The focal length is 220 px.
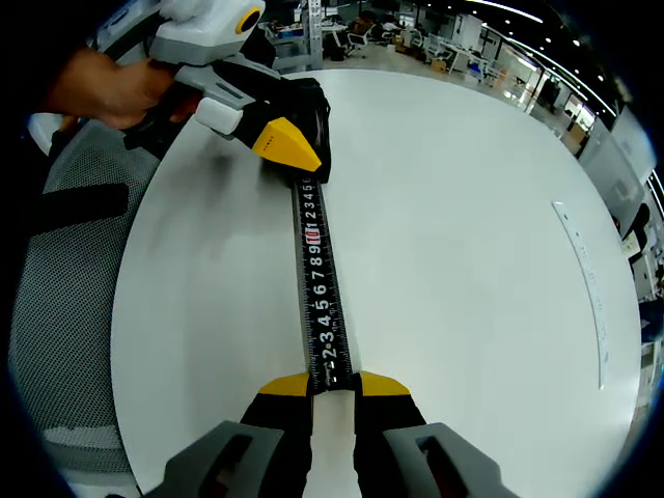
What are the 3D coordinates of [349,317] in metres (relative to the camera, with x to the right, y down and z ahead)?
(0.009, 0.035, 0.140)

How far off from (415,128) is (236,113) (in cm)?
21.4

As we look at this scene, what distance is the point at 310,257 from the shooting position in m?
0.134

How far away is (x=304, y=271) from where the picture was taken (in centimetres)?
13.0

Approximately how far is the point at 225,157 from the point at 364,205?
0.574ft

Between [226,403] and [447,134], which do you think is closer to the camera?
[226,403]

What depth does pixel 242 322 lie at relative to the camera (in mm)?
139

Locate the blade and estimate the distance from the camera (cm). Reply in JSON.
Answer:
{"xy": [320, 289], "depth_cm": 12.6}

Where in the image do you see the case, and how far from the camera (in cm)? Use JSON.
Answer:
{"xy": [301, 105], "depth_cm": 14.1}

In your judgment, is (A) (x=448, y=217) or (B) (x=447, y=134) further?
(B) (x=447, y=134)

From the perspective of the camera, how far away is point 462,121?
24.2cm

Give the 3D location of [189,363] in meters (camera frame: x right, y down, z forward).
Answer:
(-0.109, 0.074, 0.125)

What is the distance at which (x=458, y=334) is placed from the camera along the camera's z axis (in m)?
0.132

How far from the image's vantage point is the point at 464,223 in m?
0.168

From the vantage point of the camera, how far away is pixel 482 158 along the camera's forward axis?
0.208 metres

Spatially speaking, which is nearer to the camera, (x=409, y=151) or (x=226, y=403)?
(x=226, y=403)

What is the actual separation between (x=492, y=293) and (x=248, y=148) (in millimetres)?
283

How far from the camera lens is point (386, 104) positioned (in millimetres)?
249

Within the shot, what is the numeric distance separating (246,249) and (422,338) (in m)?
0.145
